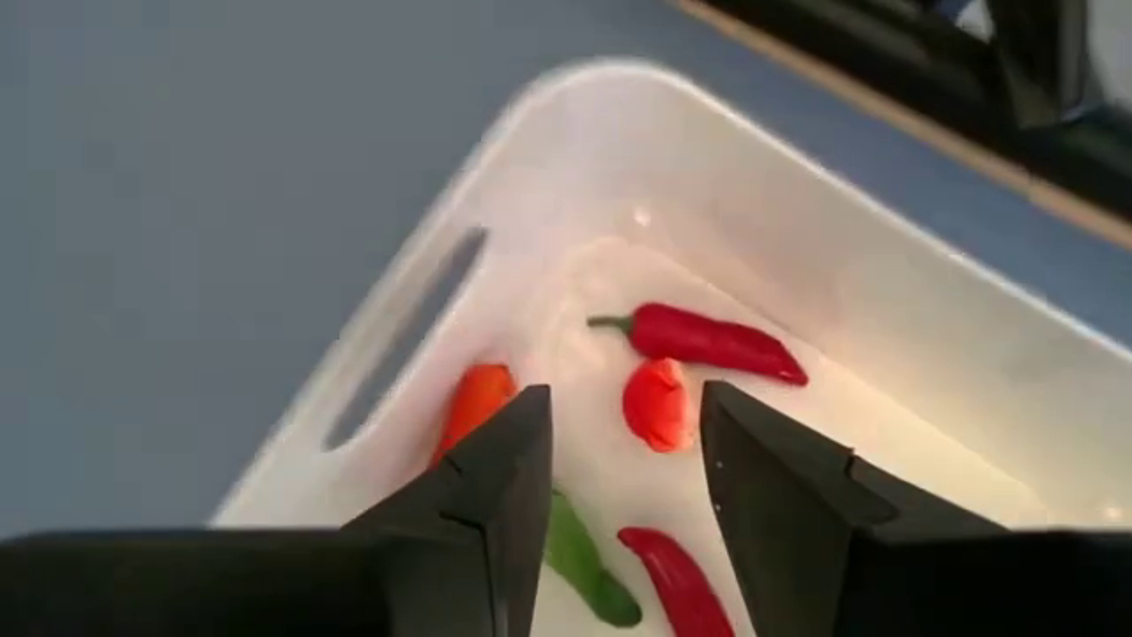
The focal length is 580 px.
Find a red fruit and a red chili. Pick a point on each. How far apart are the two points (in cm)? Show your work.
Red fruit: at (655, 399), depth ≈ 16.7 cm
Red chili: at (669, 333), depth ≈ 17.3 cm
Offset across the image ≈ 2.0 cm
Depth offset = 17.3 − 16.7 = 0.6 cm
Distance = √(offset across the image² + depth offset²) = √(2.0² + 0.6²) = 2.1 cm
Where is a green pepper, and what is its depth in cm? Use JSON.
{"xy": [572, 556], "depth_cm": 16.9}
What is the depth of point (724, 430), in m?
0.091
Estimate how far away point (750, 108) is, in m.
0.194
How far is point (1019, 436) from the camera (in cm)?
16.9
